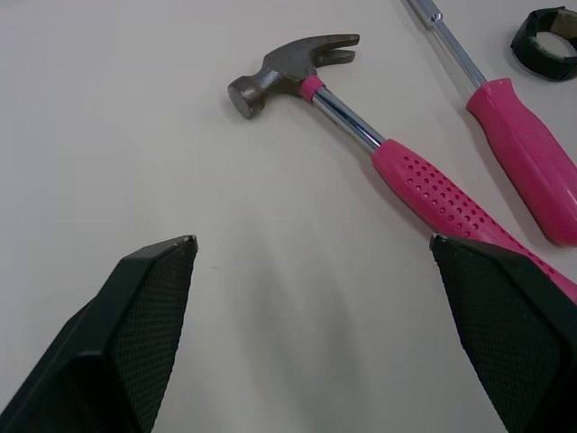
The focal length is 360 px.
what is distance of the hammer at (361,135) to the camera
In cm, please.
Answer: 17.1 centimeters
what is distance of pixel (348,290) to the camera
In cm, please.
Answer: 14.4 centimeters
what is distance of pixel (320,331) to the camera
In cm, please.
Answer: 13.8 centimeters
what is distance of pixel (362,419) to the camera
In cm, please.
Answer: 12.5 centimeters
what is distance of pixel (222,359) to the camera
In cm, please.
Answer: 13.5 centimeters
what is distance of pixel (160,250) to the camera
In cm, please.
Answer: 8.0 centimeters
